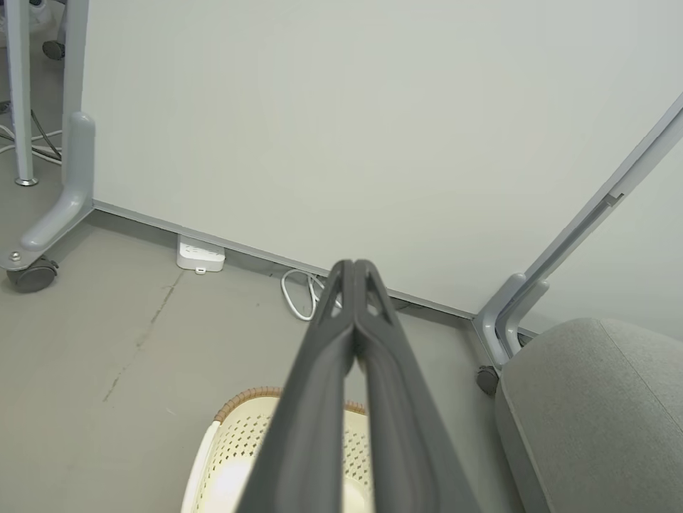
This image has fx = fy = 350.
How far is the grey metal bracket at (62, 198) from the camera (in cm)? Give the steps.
Physical size ~ 23.9 cm
Opposite edges: (30, 264), (95, 135)
Size in the image = sqrt((95 - 30)**2 + (264 - 135)**2) = 144 px
Distance = focal length * physical size / size in the image = 350 * 23.9 / 144 = 58.1 cm
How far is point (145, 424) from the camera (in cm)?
47.9
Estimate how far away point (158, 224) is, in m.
0.700
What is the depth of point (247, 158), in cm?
63.7
